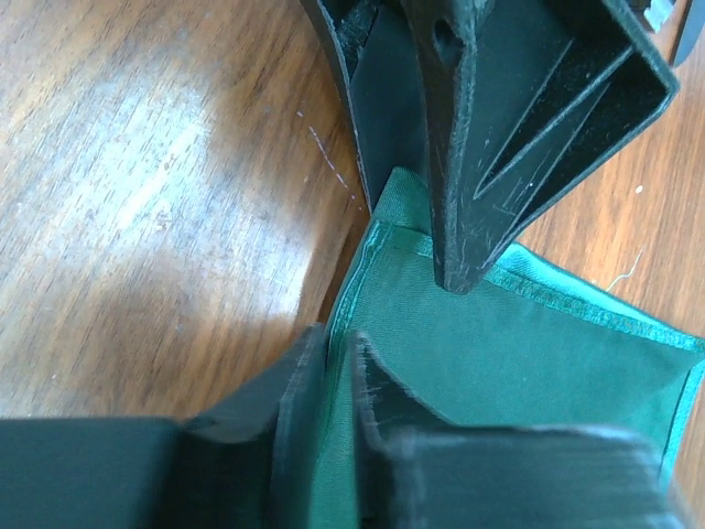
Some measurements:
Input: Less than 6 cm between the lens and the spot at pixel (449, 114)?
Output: no
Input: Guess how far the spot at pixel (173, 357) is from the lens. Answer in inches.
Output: roughly 5.7 in
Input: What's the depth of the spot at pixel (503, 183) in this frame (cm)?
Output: roughly 12.0 cm
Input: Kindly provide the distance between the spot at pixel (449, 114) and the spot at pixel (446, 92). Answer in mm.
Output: roughly 5 mm
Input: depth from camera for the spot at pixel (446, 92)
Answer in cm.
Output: roughly 9.3 cm
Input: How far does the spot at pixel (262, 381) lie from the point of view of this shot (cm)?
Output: roughly 9.6 cm
